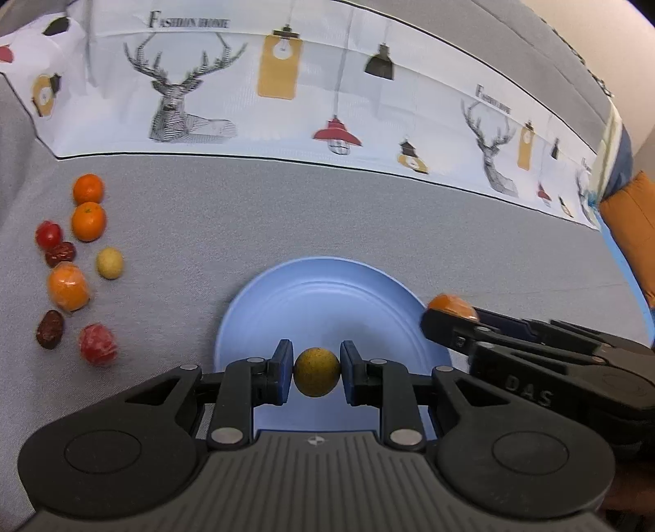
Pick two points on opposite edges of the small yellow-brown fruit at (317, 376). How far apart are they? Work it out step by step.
Actual size ≈ 2.3 cm
Edges: (317, 347), (317, 397)
Size in the image = 397 - 347 = 50 px
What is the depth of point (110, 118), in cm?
31.9
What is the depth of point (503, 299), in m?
0.358
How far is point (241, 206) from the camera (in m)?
0.312
